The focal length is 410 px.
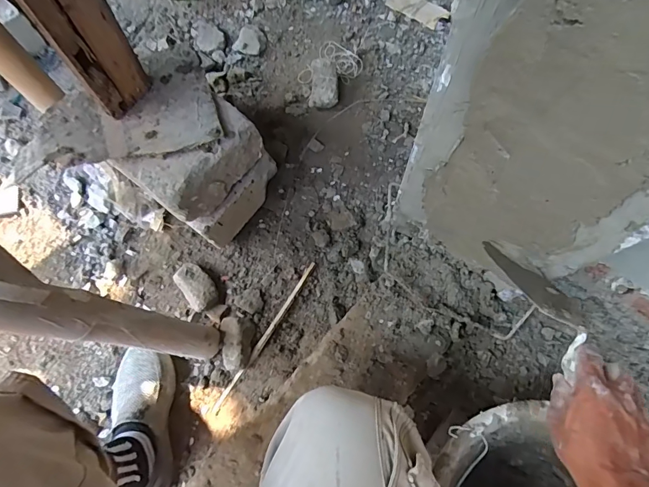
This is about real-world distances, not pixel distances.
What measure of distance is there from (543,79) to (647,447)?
0.330 m

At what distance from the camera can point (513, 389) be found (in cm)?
64.2

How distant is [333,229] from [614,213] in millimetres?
549

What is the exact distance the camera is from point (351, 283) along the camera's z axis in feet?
2.596

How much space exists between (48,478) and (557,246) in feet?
1.738

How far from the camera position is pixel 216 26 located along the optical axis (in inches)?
39.86

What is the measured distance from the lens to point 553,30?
0.265 metres

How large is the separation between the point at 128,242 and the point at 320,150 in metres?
0.440

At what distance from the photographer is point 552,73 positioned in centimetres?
29.0

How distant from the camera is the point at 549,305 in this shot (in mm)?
423

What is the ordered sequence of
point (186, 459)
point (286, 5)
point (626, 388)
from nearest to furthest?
point (626, 388) → point (186, 459) → point (286, 5)

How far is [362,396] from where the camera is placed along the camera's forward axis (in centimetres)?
44.0

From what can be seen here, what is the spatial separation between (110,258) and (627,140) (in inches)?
34.57

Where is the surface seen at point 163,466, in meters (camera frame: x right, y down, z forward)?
(-0.258, 0.360, 0.682)

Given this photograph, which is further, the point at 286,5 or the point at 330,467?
the point at 286,5

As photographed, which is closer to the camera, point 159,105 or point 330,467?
point 330,467

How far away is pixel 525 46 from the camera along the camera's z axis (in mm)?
290

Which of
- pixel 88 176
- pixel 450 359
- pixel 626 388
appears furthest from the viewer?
pixel 88 176

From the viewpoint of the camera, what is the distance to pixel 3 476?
31.9cm

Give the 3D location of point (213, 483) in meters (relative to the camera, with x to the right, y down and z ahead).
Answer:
(-0.152, 0.334, 0.582)

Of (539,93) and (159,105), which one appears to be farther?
(159,105)

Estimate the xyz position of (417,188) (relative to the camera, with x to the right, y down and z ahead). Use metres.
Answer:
(0.133, -0.078, 0.573)

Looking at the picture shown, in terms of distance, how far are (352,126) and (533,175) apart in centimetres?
55.4
